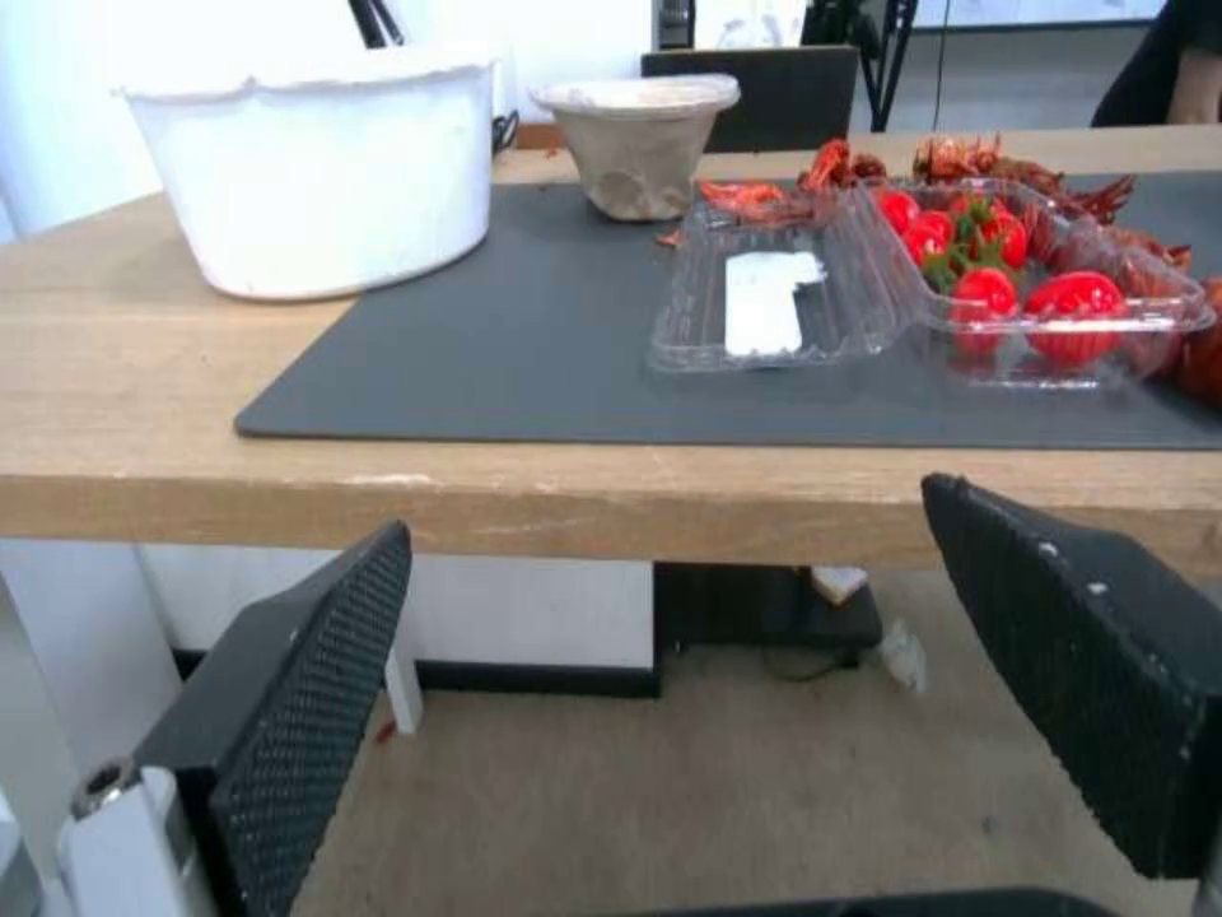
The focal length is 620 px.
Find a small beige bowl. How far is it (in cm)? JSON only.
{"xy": [637, 139], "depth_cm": 39.9}
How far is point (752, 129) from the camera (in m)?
0.668
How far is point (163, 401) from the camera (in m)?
0.276
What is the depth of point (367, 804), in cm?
97.9
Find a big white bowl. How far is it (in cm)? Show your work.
Pixel: (320, 164)
Opposite edges: (169, 203), (491, 151)
Apparent size = √((491 − 169)² + (203 − 151)²) = 326 px
True size ≈ 18.7 cm
Distance = focal length × true size ÷ apparent size = 620 × 18.7 ÷ 326 = 35.6 cm
